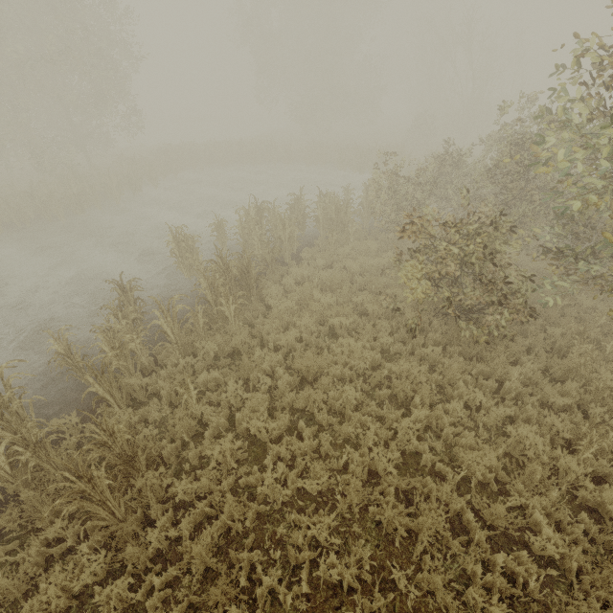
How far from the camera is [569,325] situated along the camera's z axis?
747cm

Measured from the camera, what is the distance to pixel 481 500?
488 centimetres

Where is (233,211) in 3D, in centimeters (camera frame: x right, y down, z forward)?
(-411, -534, 1719)

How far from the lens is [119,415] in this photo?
20.0 ft

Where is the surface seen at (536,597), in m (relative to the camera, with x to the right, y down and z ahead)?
(2.91, 3.68, 3.88)

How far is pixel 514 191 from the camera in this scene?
823 cm

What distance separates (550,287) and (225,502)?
26.4ft

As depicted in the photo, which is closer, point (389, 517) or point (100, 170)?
point (389, 517)

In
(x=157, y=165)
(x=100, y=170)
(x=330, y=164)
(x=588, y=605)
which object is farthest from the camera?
(x=330, y=164)

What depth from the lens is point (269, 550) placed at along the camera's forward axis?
14.5 ft

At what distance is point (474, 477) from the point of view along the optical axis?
202 inches

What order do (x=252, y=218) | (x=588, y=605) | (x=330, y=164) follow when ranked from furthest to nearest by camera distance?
(x=330, y=164) → (x=252, y=218) → (x=588, y=605)

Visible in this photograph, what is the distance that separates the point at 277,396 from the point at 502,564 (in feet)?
14.1

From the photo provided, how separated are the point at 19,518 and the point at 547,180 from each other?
44.2 feet

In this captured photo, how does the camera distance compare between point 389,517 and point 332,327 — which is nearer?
point 389,517

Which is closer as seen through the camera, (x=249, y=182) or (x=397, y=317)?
(x=397, y=317)

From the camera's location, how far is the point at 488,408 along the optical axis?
239 inches

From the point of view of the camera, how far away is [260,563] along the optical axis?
430 centimetres

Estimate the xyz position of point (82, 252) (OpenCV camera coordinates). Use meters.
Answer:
(-9.63, -2.33, 13.20)
